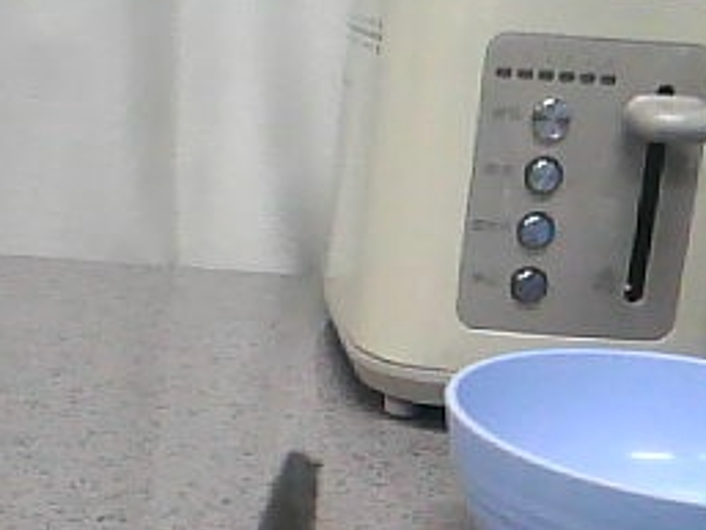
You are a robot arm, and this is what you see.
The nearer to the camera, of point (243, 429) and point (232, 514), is point (232, 514).
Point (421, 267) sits 20.2 inches from the camera.
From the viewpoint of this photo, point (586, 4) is 19.2 inches away.
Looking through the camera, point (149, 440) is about 19.3 inches away.
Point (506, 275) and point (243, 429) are 4.5 inches apart.
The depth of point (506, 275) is 20.0 inches.
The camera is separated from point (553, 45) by 19.3 inches.
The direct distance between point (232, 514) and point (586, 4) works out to 8.6 inches.
